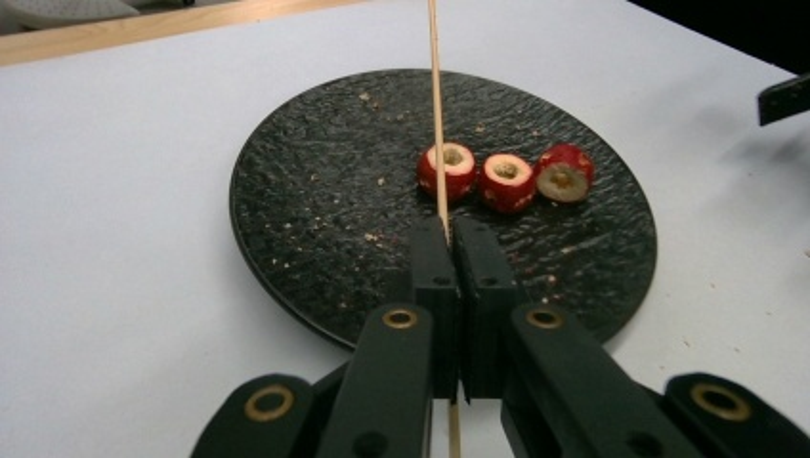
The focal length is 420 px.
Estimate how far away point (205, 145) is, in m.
0.242
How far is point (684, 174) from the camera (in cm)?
27.1
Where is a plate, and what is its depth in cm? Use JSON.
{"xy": [329, 203], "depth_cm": 20.3}
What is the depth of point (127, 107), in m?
0.258
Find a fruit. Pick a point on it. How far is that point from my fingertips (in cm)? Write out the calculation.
Where the fingertips would meet: at (440, 256), depth ≈ 11.4 cm
Fruit: at (564, 166), depth ≈ 20.5 cm
Ahead = object depth − fingertip depth = 20.5 − 11.4 = 9.1 cm
Right of the fingertips ≈ 6.9 cm
Down from the fingertips ≈ -3.8 cm
Total distance = √(ahead² + right² + down²) = √(9.1² + 6.9² + (-3.8)²) = 12.0 cm
